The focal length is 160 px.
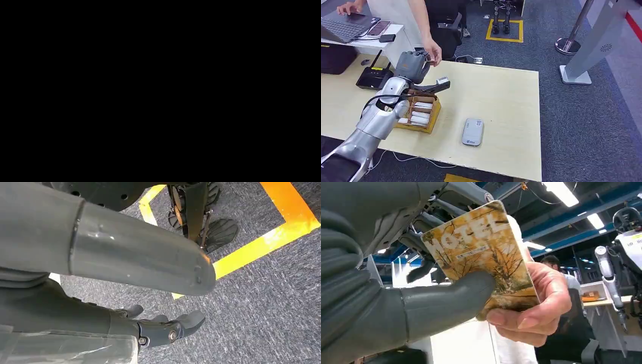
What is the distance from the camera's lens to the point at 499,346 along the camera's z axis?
50.9cm
